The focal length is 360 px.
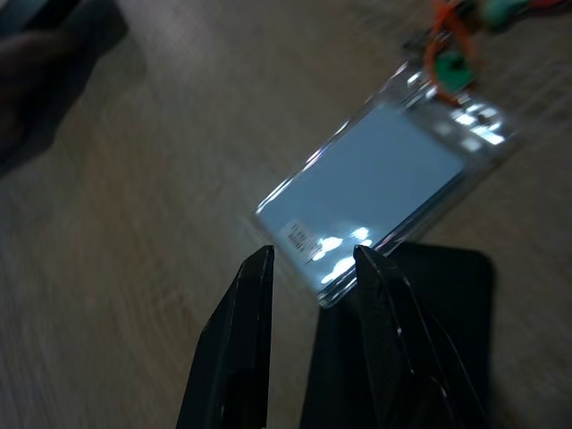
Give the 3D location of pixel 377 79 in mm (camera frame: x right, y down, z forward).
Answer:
(43, -65, 168)

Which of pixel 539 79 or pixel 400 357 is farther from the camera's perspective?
pixel 539 79

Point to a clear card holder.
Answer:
(385, 191)

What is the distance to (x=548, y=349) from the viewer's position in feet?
0.377

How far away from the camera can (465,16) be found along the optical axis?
159 mm

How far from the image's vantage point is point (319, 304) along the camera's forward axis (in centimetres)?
14.6

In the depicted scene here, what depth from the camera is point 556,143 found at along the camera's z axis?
134mm

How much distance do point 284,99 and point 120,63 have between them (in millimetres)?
138

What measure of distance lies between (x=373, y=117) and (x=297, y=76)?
5.3 centimetres

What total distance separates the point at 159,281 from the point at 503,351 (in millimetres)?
152

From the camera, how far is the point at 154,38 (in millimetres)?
240

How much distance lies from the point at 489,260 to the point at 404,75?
89 millimetres

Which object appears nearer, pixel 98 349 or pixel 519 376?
pixel 519 376

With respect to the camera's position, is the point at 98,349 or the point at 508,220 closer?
the point at 508,220

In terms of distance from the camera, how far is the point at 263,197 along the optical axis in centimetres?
17.2

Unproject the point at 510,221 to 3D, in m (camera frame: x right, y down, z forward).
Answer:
(0.082, 0.001, 0.131)

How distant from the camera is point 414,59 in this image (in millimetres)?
163

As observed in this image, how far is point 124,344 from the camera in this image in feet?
0.590
